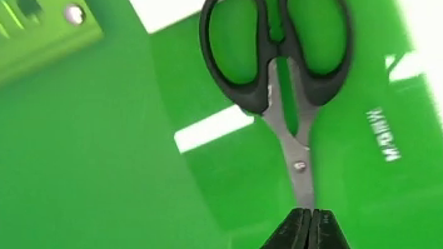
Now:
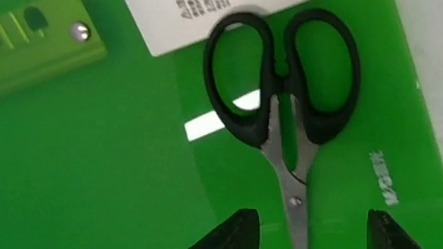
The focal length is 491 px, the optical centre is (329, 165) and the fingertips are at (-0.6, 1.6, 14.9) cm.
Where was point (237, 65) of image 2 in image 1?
[232, 35]
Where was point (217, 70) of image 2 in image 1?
[213, 41]
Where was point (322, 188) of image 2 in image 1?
[324, 150]
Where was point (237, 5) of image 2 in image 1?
out of view
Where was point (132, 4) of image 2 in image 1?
out of view
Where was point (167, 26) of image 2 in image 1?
[160, 2]
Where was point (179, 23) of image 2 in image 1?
out of view
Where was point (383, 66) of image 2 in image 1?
[374, 23]
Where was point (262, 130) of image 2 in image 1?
[262, 97]
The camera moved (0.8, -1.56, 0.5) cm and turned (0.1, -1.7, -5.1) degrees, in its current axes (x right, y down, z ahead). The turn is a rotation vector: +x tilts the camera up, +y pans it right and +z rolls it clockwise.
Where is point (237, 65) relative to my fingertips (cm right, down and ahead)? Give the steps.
Same point in image 1: (232, 35)
Lens distortion: small
Corrected for the turn = (232, 35) rotated by (-0.1, 1.7, 5.1) degrees = (259, 29)
Disparity in y = 29 − 65 = -36 px
Pixels from centre = 29 − 165 = -136 px
Depth = (focal length × move down − pixels from centre × move ahead) / disparity = (491 × (-1.56) − (-136) × 0.5) / (-36) = (-765.96 − (-68)) / (-36) = -697.96 / (-36) = 19.4 cm
Right of the camera = (x − centre x) × depth / focal length = (237 − 329) × 19.4 / 491 = -3.6 cm
Down from the camera = (y − centre y) × depth / focal length = (65 − 165) × 19.4 / 491 = -4.0 cm
Offset = (right, down, depth) − fingertips = (-3.6, -4.0, 19.4) − (-0.6, 1.6, 14.9) = (-3.0, -5.6, 4.5) cm
Is that point where the fingertips would close? no
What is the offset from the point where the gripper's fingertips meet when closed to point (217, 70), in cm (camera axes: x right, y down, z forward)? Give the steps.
Same point in image 1: (213, 41)
Lens distortion: small
Corrected for the turn = (213, 41) rotated by (-0.1, 1.7, 5.1) degrees = (240, 34)
Disparity in y = 34 − 70 = -36 px
Pixels from centre = 34 − 165 = -131 px
Depth = (focal length × move down − pixels from centre × move ahead) / disparity = (491 × (-1.56) − (-131) × 0.5) / (-36) = (-765.96 − (-65.5)) / (-36) = -700.46 / (-36) = 19.5 cm
Right of the camera = (x − centre x) × depth / focal length = (217 − 329) × 19.5 / 491 = -4.4 cm
Down from the camera = (y − centre y) × depth / focal length = (70 − 165) × 19.5 / 491 = -3.8 cm
Offset = (right, down, depth) − fingertips = (-4.4, -3.8, 19.5) − (-0.6, 1.6, 14.9) = (-3.8, -5.4, 4.6) cm
Is that point where the fingertips would close? no
